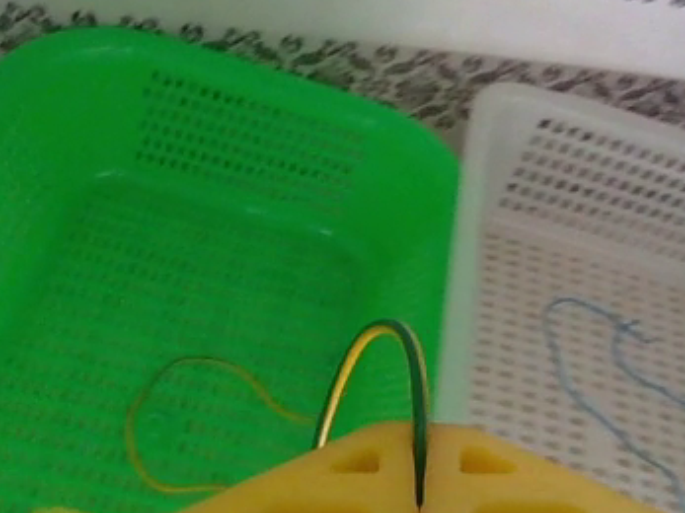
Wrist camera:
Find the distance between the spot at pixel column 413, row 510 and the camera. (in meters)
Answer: 0.073 meters or so.
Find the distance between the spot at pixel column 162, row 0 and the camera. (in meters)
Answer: 0.434 meters or so.
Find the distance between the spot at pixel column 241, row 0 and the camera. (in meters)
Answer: 0.440 meters or so.
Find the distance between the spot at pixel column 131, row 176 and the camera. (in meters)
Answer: 0.496 meters or so.
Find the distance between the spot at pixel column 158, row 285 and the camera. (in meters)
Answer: 0.467 meters or so.
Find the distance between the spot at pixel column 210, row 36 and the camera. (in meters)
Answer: 0.459 meters or so.
